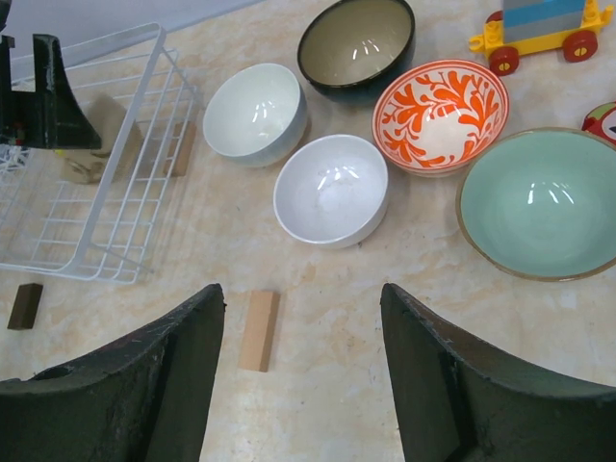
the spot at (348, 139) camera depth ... 0.390 meters
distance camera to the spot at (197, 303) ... 0.118 meters
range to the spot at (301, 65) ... 0.433 meters
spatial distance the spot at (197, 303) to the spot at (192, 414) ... 0.029 meters
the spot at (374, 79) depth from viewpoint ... 0.392 meters
